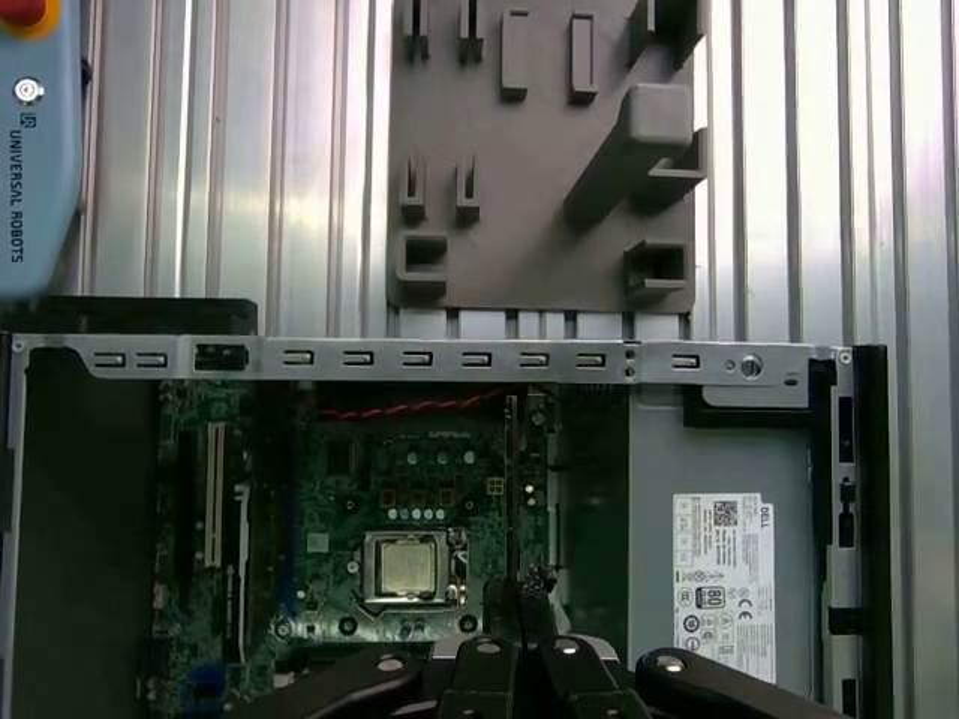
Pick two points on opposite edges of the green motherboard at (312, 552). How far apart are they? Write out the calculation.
True size ≈ 24.5 cm
Opposite edges: (155, 548), (549, 559)
Size in pixels = √((549 − 155)² + (559 − 548)²) = 394 px
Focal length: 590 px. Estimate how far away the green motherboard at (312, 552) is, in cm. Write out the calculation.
Distance from the camera = focal length × true size ÷ size in pixels = 590 × 24.5 ÷ 394 = 36.7 cm
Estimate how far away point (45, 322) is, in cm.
23.2
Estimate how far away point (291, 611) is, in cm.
36.6
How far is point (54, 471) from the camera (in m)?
0.25
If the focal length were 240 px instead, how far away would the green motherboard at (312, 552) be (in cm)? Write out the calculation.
Distance from the camera = focal length × true size ÷ size in pixels = 240 × 24.5 ÷ 394 = 14.9 cm
